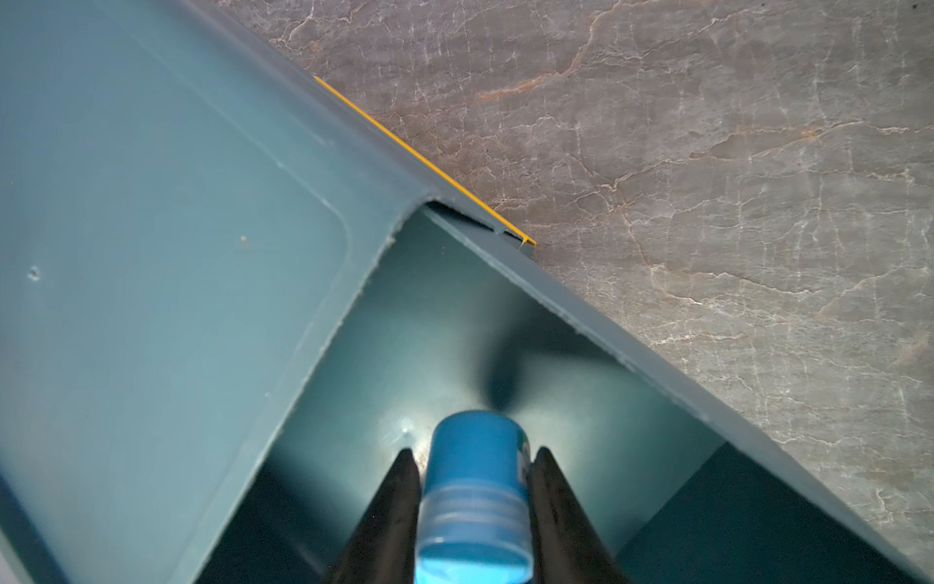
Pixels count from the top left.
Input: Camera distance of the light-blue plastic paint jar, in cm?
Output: Approx. 6.7 centimetres
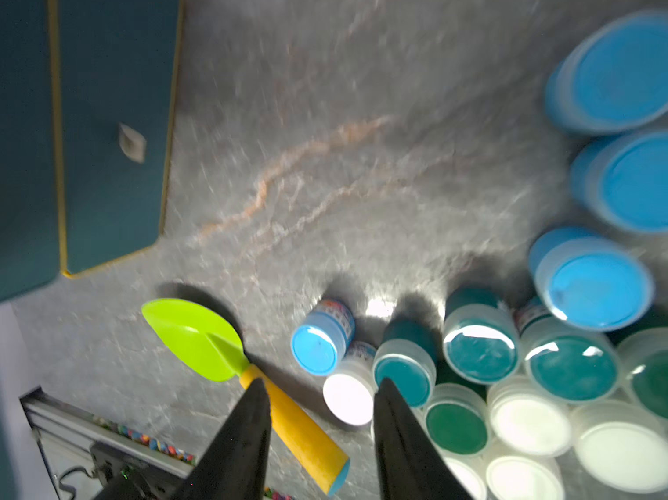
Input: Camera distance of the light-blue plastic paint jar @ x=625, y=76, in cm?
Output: Approx. 10.2 centimetres
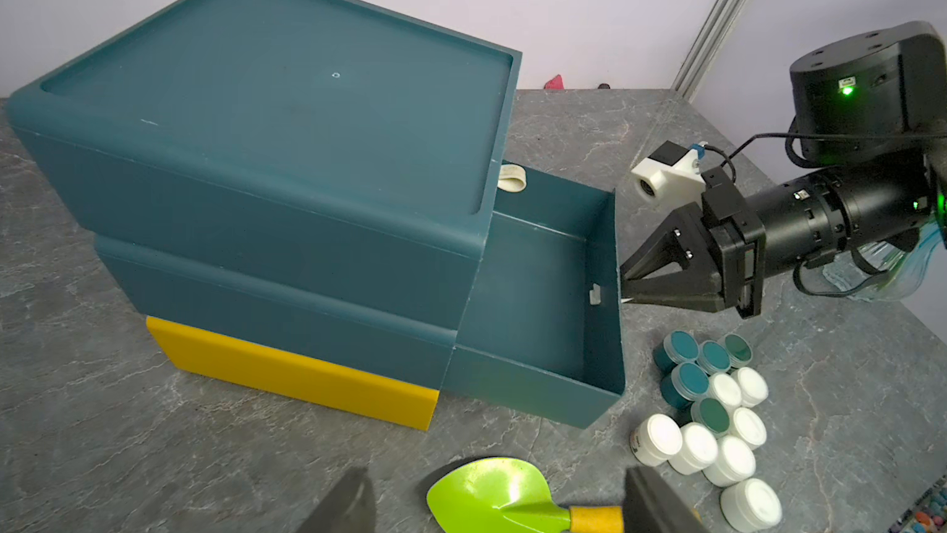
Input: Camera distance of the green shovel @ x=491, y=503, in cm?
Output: Approx. 31.9 centimetres
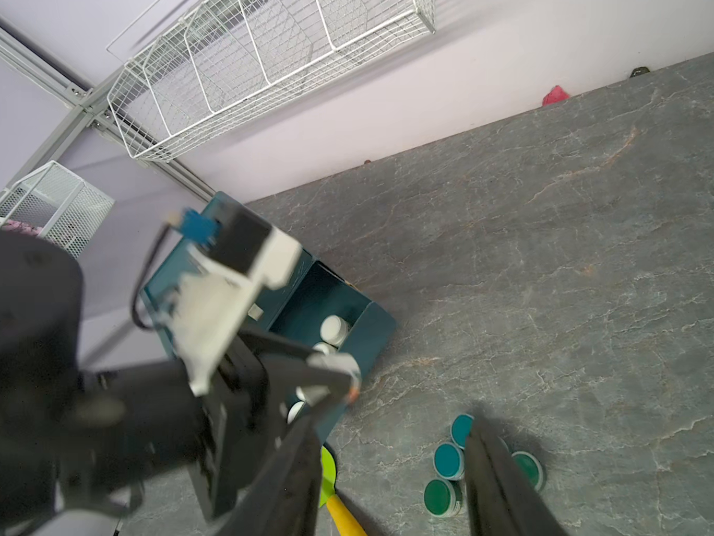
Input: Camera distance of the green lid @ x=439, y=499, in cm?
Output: Approx. 37.9 centimetres
